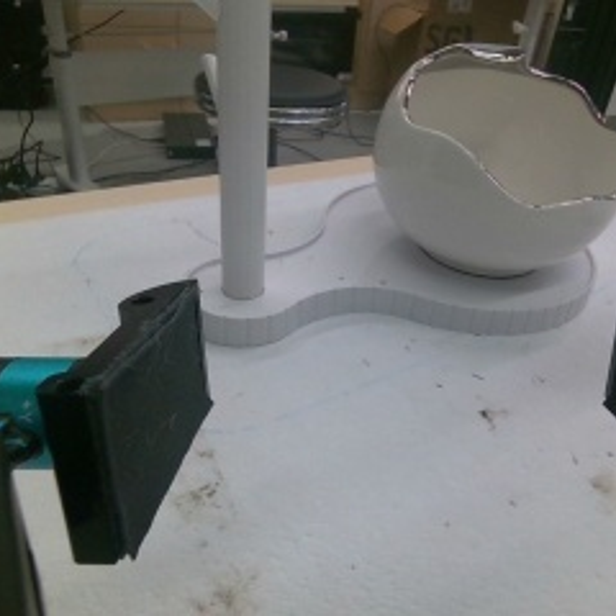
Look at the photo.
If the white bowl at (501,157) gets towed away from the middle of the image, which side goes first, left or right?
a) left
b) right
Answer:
b
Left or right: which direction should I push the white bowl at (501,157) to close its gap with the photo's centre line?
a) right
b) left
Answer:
b
